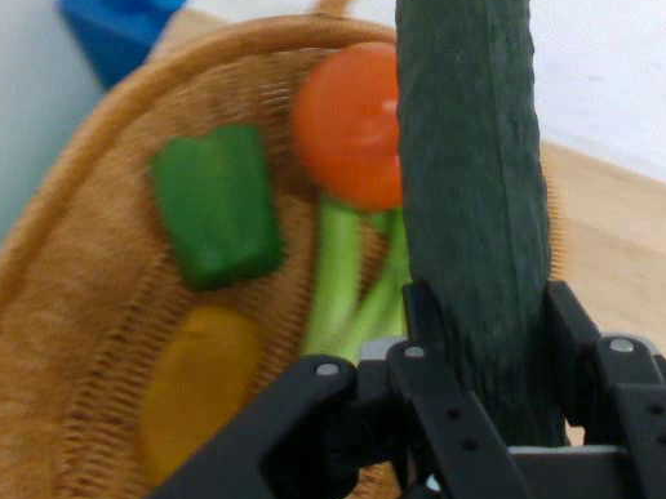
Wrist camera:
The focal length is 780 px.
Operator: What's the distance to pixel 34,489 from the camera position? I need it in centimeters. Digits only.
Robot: 42.0
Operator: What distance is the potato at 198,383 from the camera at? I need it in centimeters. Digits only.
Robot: 43.0
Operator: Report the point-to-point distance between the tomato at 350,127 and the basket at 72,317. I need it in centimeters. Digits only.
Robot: 18.8
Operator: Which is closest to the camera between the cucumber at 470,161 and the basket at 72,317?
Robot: cucumber
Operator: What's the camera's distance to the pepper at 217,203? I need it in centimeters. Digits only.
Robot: 41.1
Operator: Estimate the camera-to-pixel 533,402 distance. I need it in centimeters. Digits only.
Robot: 17.9
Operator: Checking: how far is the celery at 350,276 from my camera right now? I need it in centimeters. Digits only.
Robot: 44.2
